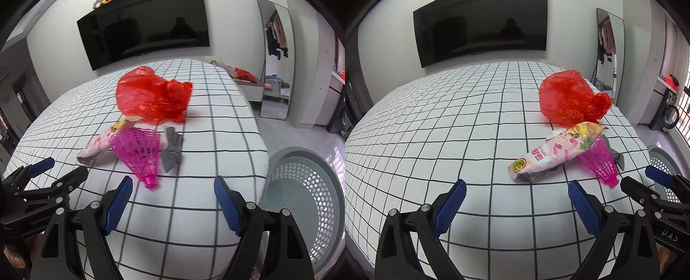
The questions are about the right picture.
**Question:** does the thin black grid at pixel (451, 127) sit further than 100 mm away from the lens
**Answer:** Yes.

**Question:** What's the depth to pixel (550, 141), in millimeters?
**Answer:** Around 149 mm.

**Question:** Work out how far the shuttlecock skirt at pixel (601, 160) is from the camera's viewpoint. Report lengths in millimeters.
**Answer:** Around 145 mm.

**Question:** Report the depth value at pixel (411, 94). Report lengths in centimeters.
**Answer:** Around 39.5 cm.

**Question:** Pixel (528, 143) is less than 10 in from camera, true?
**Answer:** Yes.

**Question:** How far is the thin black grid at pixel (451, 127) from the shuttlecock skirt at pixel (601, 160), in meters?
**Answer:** Around 0.255 m.

